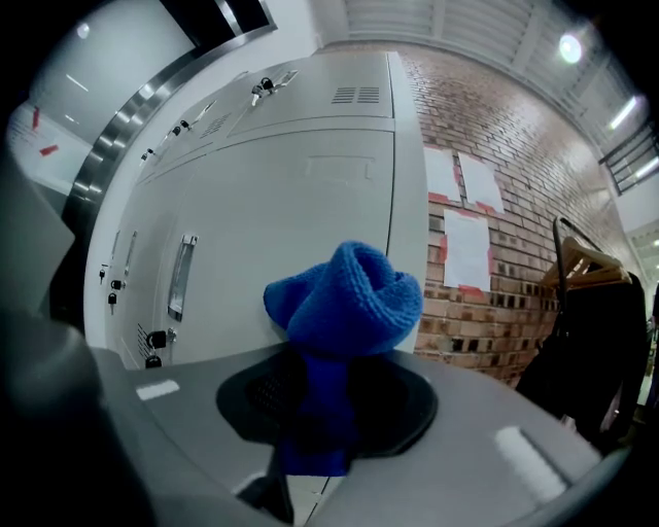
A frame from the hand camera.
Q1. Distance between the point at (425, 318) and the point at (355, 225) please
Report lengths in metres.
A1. 0.52 metres

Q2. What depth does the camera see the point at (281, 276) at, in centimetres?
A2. 12 centimetres

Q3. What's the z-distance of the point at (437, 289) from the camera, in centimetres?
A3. 48 centimetres

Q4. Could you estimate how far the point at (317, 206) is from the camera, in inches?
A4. 5 inches

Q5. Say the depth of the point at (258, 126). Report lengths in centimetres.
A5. 18 centimetres

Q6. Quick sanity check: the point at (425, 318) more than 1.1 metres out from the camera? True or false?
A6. false

